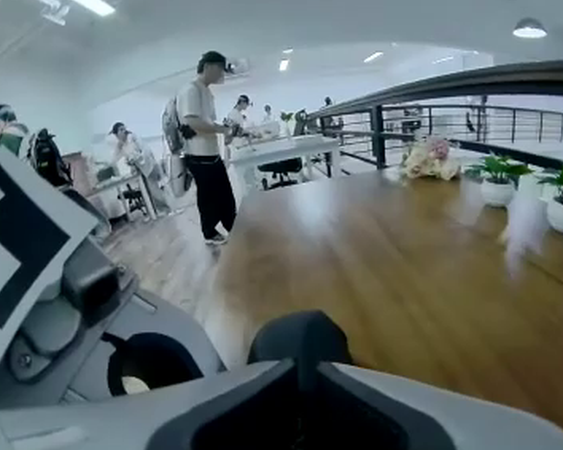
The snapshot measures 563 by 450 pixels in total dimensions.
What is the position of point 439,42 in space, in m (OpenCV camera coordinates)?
(2.377, -2.961, 2.823)

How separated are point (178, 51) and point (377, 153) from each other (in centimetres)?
356.3

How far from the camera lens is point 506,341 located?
0.124m

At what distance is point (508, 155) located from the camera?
18.58 inches

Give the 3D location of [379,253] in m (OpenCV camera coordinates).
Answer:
(0.120, 0.034, 0.278)

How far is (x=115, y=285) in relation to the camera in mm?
117

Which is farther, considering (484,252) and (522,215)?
(522,215)

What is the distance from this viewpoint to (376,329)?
177 millimetres

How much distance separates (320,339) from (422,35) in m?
4.514

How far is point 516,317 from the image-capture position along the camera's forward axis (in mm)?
137

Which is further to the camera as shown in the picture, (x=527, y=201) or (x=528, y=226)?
(x=527, y=201)

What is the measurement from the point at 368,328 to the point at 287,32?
4010 mm

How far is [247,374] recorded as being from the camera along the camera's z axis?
91 millimetres

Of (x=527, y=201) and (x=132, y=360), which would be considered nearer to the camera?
(x=132, y=360)

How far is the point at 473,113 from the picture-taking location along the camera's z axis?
341.1cm

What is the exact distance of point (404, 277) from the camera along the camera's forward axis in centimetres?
22.6

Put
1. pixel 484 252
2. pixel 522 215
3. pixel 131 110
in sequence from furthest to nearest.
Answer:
pixel 131 110
pixel 522 215
pixel 484 252

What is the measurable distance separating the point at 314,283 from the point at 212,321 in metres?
0.116

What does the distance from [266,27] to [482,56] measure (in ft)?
12.210

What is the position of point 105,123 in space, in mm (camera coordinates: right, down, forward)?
(-3059, -1786, 3617)

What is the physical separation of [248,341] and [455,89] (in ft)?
2.814

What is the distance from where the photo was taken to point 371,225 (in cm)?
35.5

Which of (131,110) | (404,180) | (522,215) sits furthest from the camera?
(131,110)
